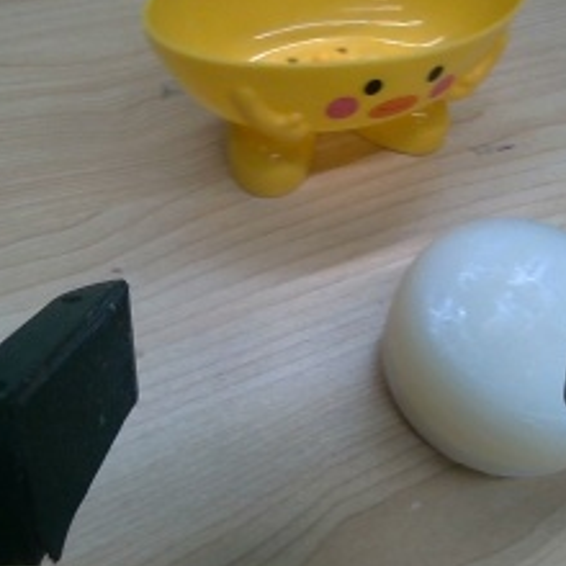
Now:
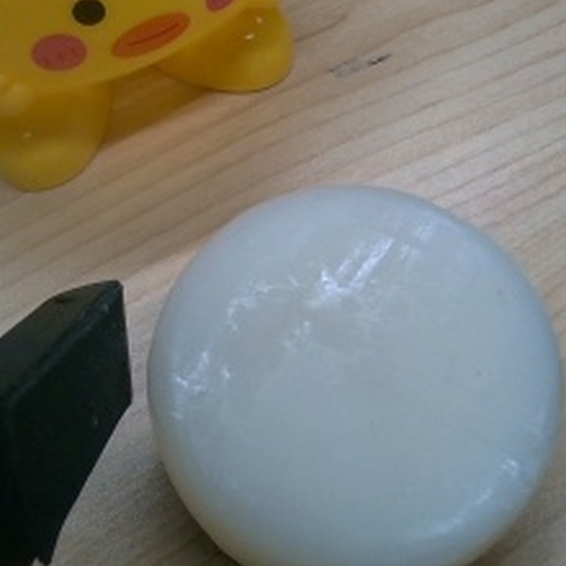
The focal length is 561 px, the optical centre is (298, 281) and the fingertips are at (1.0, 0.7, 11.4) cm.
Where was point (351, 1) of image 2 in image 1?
[485, 103]
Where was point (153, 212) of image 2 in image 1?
[348, 224]
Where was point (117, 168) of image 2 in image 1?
[320, 191]
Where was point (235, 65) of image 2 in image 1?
[409, 135]
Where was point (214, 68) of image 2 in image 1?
[393, 134]
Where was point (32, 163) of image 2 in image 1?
[268, 177]
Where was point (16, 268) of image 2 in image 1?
[249, 247]
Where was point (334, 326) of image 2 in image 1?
[525, 297]
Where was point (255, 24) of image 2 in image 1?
[429, 109]
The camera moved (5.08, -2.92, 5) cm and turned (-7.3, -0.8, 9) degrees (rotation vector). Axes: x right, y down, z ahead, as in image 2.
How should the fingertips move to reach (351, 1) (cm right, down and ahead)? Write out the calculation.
In image 1: (485, 103)
Lens distortion: small
Corrected for the turn = (485, 103) rotated by (7.3, 0.8, -9) degrees = (466, -10)
Parallax in x = 466 − 351 = 115 px
Pixels from centre = 466 − 298 = 168 px
Depth = (focal length × move right − pixels from centre × move ahead) / parallax = (561 × 5.08 − 168 × 5) / 115 = (2849.88 − 840) / 115 = 2009.88 / 115 = 17.5 cm
Right of the camera = (x − centre x) × depth / focal length = (351 − 298) × 17.5 / 561 = 1.7 cm
Down from the camera = (y − centre y) × depth / focal length = (1 − 281) × 17.5 / 561 = -8.7 cm
Offset = (right, down, depth) − fingertips = (1.7, -8.7, 17.5) − (1.0, 0.7, 11.4) = (0.7, -9.4, 6.1) cm
Between the fingers? no
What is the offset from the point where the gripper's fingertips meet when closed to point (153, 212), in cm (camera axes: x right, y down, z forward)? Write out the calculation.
In image 1: (348, 224)
Lens distortion: small
Corrected for the turn = (348, 224) rotated by (7.3, 0.8, -9) degrees = (342, 143)
Parallax in x = 342 − 153 = 189 px
Pixels from centre = 342 − 298 = 44 px
Depth = (focal length × move right − pixels from centre × move ahead) / parallax = (561 × 5.08 − 44 × 5) / 189 = (2849.88 − 220) / 189 = 2629.88 / 189 = 13.9 cm
Right of the camera = (x − centre x) × depth / focal length = (153 − 298) × 13.9 / 561 = -3.6 cm
Down from the camera = (y − centre y) × depth / focal length = (212 − 281) × 13.9 / 561 = -1.7 cm
Offset = (right, down, depth) − fingertips = (-3.6, -1.7, 13.9) − (1.0, 0.7, 11.4) = (-4.6, -2.4, 2.5) cm
Between the fingers? no
